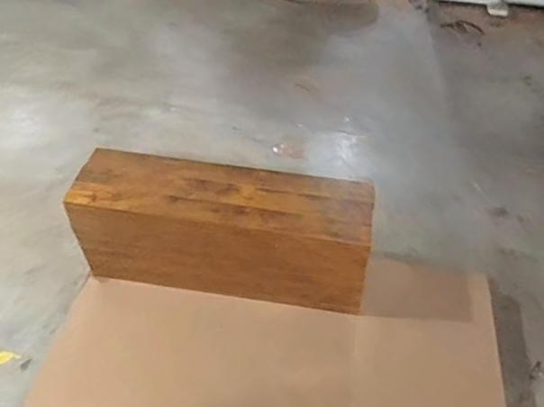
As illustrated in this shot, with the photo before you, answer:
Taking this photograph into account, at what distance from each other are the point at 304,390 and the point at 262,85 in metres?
1.707

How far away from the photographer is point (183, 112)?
88.98 inches

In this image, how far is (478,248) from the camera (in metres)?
1.764

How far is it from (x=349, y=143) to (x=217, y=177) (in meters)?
0.925

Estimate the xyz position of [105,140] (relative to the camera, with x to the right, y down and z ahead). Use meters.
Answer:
(-0.688, -0.259, 2.158)

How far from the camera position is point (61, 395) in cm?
126.9

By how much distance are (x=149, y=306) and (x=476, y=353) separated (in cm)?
88.5

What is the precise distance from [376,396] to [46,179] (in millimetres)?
1416

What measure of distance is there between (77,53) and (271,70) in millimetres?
1009

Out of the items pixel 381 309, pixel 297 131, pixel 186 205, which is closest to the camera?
pixel 186 205

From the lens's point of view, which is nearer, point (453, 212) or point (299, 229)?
point (299, 229)

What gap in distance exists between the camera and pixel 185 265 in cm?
141.8

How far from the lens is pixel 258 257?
133.8cm

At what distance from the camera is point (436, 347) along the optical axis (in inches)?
54.61

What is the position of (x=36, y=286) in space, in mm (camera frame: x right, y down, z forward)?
(-740, 262, 1637)

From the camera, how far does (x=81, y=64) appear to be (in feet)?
8.593

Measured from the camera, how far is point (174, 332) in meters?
1.315

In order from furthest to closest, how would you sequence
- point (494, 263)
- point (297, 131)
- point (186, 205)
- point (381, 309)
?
1. point (297, 131)
2. point (494, 263)
3. point (381, 309)
4. point (186, 205)

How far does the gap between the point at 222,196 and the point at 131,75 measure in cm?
149.4

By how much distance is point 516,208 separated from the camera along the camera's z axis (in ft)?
6.528

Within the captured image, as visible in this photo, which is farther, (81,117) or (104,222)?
(81,117)

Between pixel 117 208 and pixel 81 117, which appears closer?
pixel 117 208

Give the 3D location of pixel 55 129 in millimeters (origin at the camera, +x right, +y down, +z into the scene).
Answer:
(-917, -314, 2205)
